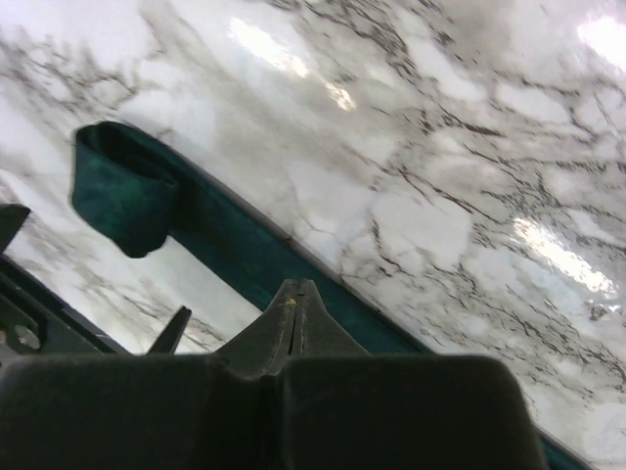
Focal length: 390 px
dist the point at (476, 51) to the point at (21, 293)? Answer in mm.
Approximately 404 millimeters.

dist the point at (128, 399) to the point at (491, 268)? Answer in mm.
Approximately 152 millimeters.

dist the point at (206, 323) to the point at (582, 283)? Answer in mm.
Approximately 209 millimeters.

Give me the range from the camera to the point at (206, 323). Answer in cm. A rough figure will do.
Approximately 25 centimeters.

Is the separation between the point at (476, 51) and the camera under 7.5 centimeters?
No.

